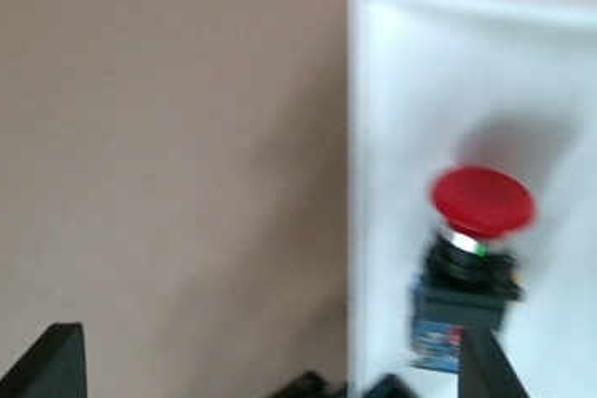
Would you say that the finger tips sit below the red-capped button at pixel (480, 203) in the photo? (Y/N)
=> Y
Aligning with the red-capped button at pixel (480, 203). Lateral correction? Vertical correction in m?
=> right by 0.070, up by 0.017
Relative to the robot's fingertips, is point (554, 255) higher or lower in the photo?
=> higher
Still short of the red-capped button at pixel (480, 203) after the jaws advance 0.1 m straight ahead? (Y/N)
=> N
